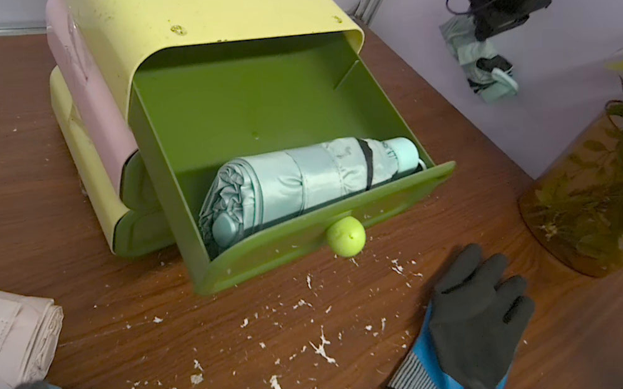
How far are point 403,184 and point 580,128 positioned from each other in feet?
1.930

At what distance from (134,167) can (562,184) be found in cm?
58.4

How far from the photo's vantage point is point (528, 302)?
1.698 ft

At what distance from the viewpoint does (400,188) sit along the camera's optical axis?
0.874 feet

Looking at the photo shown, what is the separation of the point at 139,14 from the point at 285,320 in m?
0.284

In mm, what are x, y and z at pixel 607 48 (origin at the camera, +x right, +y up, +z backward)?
(423, 205, -680)

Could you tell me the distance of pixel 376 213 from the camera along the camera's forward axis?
0.962 feet

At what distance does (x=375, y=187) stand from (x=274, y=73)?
5.27 inches

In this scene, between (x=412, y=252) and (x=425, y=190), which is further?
(x=412, y=252)

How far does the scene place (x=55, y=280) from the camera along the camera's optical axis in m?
0.335

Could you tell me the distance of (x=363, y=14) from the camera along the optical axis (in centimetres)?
93.2

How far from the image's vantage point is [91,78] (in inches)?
10.96

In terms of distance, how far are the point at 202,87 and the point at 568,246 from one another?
0.541 metres

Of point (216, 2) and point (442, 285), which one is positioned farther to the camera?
point (442, 285)

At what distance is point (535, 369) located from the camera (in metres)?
0.500

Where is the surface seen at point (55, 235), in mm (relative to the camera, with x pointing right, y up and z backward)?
(-234, -36, -356)

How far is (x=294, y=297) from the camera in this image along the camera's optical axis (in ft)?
1.393

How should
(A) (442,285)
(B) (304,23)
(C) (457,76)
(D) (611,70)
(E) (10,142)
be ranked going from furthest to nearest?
(C) (457,76) → (D) (611,70) → (A) (442,285) → (E) (10,142) → (B) (304,23)

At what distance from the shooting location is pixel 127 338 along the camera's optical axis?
33.5 cm

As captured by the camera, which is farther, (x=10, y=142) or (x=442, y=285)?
(x=442, y=285)

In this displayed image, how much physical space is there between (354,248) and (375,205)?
29mm

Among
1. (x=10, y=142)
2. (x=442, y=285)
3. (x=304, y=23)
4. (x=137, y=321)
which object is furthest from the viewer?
(x=442, y=285)

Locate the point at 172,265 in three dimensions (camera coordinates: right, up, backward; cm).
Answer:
(-13.3, -6.3, -38.7)
